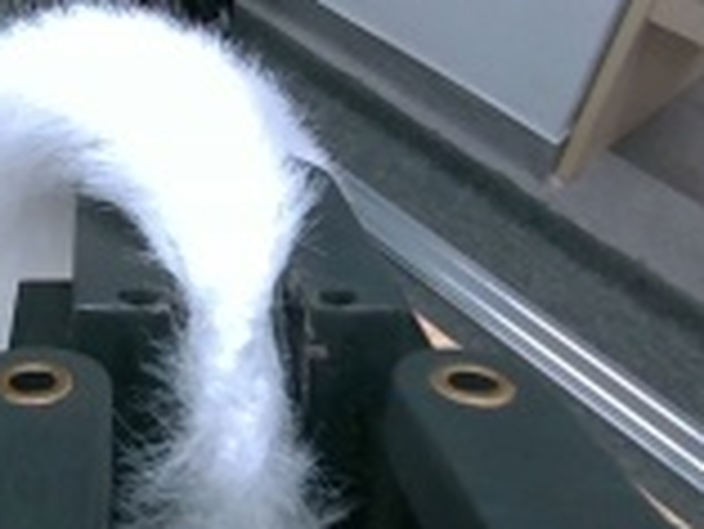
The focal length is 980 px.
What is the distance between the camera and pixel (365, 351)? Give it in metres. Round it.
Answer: Somewhere near 0.08 m.
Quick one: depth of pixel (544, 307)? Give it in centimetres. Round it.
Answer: 152 cm from the camera.
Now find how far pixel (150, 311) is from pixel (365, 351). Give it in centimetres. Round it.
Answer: About 2 cm.
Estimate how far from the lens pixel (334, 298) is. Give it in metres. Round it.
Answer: Around 0.09 m.
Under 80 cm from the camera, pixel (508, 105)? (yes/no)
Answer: no
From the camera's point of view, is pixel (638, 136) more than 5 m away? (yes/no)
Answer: no
